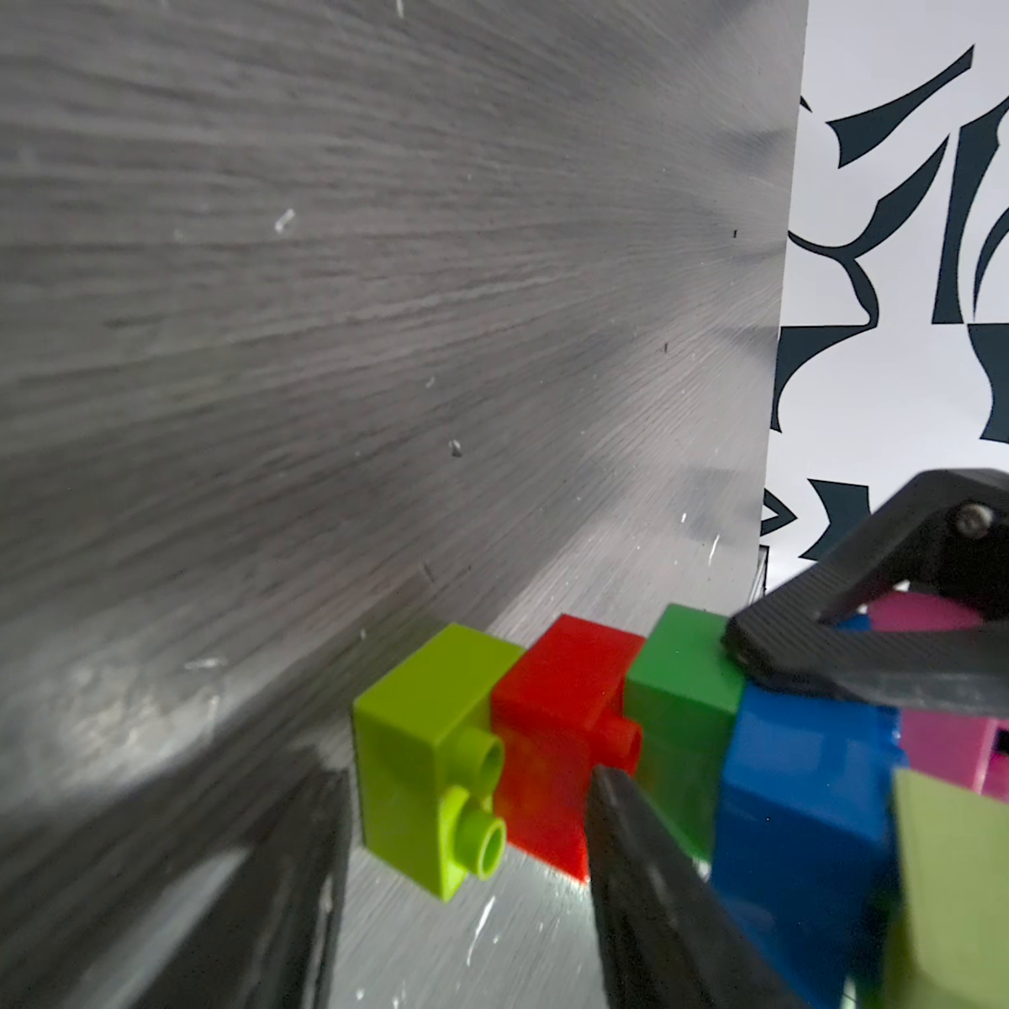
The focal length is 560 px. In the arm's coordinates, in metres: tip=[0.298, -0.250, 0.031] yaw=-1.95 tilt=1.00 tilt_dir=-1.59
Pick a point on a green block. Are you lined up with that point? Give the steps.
Green block: at (438, 699)
Going straight down, the gripper lands at: (455, 803)
Gap right in the picture ~ 0.001 m
Gap up in the picture ~ 0.016 m
Picture right, in the arm's axes = (cos(yaw), sin(yaw)) = (cos(-1.95), sin(-1.95)) = (-0.370, -0.929)
Picture up, in the arm's axes = (-sin(yaw), cos(yaw)) = (0.929, -0.370)
Move = gap right * picture right + gap up * picture up = 0.001 * (-0.370, -0.929) + 0.016 * (0.929, -0.370) = (0.014, -0.007) m
New position = tip + move = (0.298, -0.250) + (0.014, -0.007) = (0.312, -0.257) m
Length of the move = sqrt(0.014**2 + (-0.007)**2) = 0.016 m
Lined up (within 0.02 m)? 0.016 < 0.02, so yes
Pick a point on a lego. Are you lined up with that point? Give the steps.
Lego: at (564, 691)
Going straight down, the gripper lands at: (455, 803)
Gap right in the picture ~ 0.014 m
Gap up in the picture ~ 0.016 m
Picture right, in the arm's axes = (cos(yaw), sin(yaw)) = (cos(-1.95), sin(-1.95)) = (-0.370, -0.929)
Picture up, in the arm's axes = (-sin(yaw), cos(yaw)) = (0.929, -0.370)
Move = gap right * picture right + gap up * picture up = 0.014 * (-0.370, -0.929) + 0.016 * (0.929, -0.370) = (0.010, -0.019) m
New position = tip + move = (0.298, -0.250) + (0.010, -0.019) = (0.308, -0.269) m
Length of the move = sqrt(0.010**2 + (-0.019)**2) = 0.021 m
Lined up (within 0.02 m)? 0.021 >= 0.02, so no
